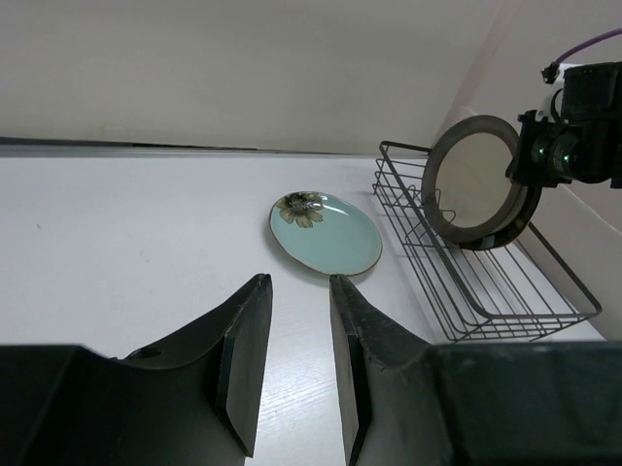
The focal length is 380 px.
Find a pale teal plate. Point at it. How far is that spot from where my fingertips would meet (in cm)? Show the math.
Where the fingertips would meet: pixel (298, 280), depth ≈ 14.9 cm
Pale teal plate: pixel (318, 228), depth ≈ 66.0 cm
Forward = object depth - fingertip depth = 66.0 - 14.9 = 51.1 cm
Right of the fingertips ≈ 1.4 cm
Down from the fingertips ≈ -3.3 cm
Total distance = √(forward² + right² + down²) = √(51.1² + 1.4² + (-3.3)²) = 51.2 cm
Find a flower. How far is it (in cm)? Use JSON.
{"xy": [298, 206], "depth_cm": 67.7}
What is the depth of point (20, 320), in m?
0.406
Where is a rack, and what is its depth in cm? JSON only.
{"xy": [484, 295], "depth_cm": 68.7}
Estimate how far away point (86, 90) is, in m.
0.592
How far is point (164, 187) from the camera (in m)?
0.622
